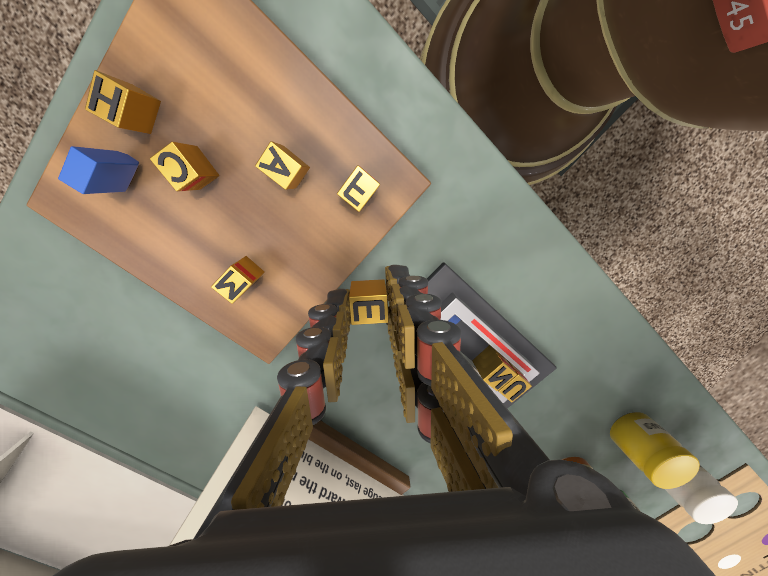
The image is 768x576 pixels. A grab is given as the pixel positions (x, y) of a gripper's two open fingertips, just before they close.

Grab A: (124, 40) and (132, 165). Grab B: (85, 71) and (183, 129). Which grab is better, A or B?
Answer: B

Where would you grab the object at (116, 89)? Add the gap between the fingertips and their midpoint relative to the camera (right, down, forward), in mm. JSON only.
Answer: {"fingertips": [[87, 78], [179, 133]], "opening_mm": 55, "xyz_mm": [-153, -111, 186]}

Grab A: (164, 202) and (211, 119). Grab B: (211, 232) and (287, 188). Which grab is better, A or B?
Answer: A

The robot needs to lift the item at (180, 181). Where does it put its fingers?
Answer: [[156, 193], [230, 138]]

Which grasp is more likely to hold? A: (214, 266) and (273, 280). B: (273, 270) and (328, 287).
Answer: A

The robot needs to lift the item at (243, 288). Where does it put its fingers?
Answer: [[221, 256], [264, 294]]

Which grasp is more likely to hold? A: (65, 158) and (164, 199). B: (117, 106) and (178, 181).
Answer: A

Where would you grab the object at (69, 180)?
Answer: [[71, 129], [161, 208]]

